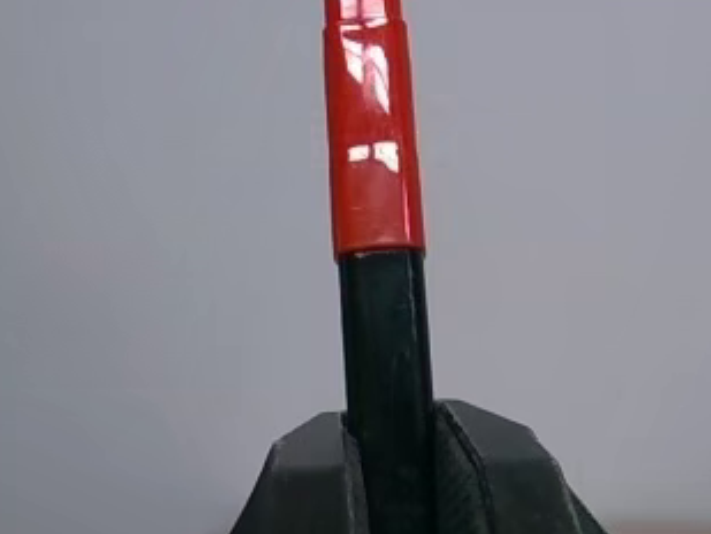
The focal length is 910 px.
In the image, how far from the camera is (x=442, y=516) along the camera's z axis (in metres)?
0.081

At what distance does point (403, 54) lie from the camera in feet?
0.357

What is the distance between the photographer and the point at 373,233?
0.326ft

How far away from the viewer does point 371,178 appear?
102 millimetres

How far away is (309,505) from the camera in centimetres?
7.3

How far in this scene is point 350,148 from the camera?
104 millimetres

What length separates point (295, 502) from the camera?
2.92 inches

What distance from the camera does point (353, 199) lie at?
0.333ft

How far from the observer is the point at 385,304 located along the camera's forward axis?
0.097 meters
